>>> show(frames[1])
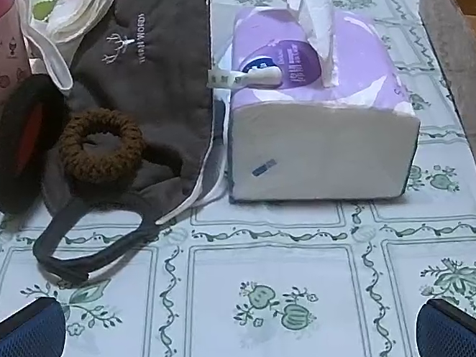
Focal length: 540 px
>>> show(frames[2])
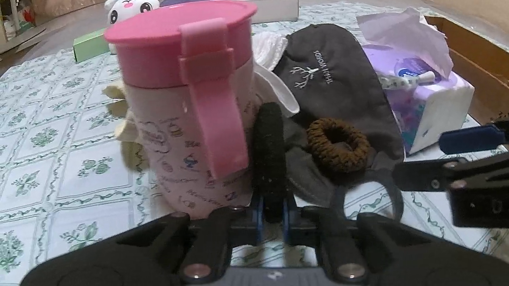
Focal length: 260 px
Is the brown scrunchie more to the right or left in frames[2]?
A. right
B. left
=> A
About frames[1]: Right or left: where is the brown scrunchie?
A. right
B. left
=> B
